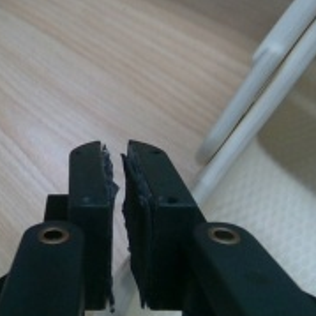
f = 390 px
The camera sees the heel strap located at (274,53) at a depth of 5 inches.
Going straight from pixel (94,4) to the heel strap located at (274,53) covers 7 inches.
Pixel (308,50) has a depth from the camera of 5 inches.
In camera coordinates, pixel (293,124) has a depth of 8 inches.
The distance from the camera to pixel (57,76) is 8 inches.
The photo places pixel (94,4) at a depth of 10 inches.
